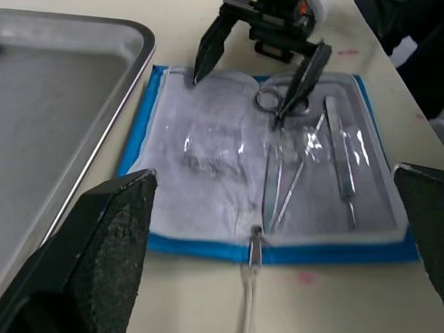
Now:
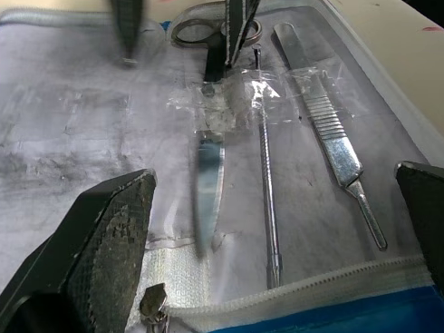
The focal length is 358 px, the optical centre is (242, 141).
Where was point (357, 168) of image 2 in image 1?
[353, 191]
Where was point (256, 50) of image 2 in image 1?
[314, 112]
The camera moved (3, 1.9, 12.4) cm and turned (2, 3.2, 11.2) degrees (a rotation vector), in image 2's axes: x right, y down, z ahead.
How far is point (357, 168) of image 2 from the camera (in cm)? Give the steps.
Same point in image 1: (353, 191)
Lens distortion: small
Corrected for the turn = (353, 191) rotated by (-2, -3.2, -11.2) degrees = (341, 182)
Parallax in x = 341 − 357 = -16 px
Pixels from centre = 341 − 242 = 99 px
Depth = (focal length × move right − pixels from centre × move ahead) ÷ parallax = (358 × 3 − 99 × 12.4) ÷ (-16) = (1074 − 1227.6) ÷ (-16) = -153.6 ÷ (-16) = 9.6 cm
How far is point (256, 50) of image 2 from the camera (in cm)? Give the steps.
Same point in image 1: (314, 112)
Lens distortion: small
Corrected for the turn = (314, 112) rotated by (-2, -3.2, -11.2) degrees = (288, 113)
Parallax in y = 113 − 50 = 63 px
Pixels from centre = 113 − 141 = -28 px
Depth = (focal length × move down − pixels from centre × move ahead) ÷ parallax = (358 × 1.9 − (-28) × 12.4) ÷ 63 = (680.2 − (-347.2)) ÷ 63 = 1027.4 ÷ 63 = 16.3 cm
